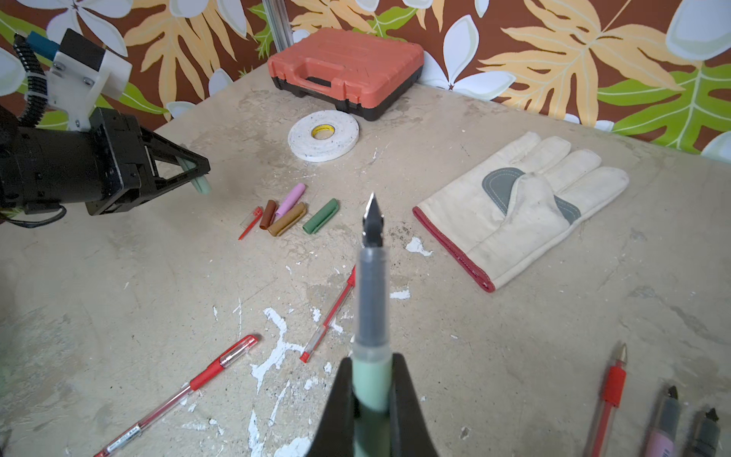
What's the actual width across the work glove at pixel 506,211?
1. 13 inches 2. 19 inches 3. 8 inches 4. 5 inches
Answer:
4
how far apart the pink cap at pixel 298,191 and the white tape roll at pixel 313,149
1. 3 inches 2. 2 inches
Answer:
1
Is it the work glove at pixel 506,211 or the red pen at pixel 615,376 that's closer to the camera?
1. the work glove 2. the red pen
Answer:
2
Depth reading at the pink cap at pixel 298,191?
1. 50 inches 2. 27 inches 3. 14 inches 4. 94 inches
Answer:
3
